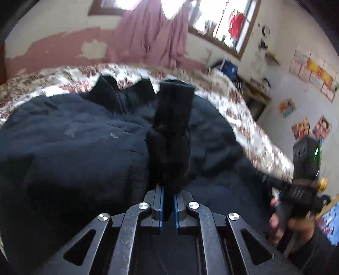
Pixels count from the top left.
the floral bedspread located at (243, 110) distance to camera: 88 centimetres
larger camera distance the small wooden shelf located at (256, 99) or the spot at (231, 56): the small wooden shelf located at (256, 99)
camera-to-spot at (198, 145) distance: 27 centimetres
